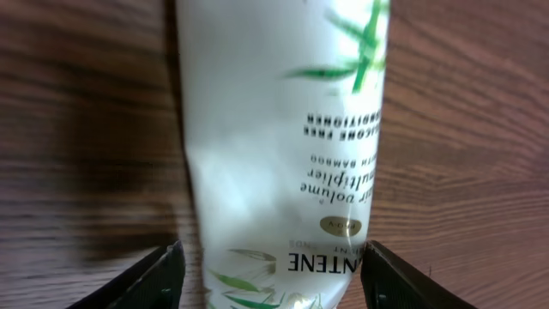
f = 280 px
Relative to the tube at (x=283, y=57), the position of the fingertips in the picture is lower.
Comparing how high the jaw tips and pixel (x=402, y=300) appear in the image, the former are higher.
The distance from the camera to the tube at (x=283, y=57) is 2.9 inches.
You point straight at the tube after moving 0.1 inches to the right and 2.5 inches up.
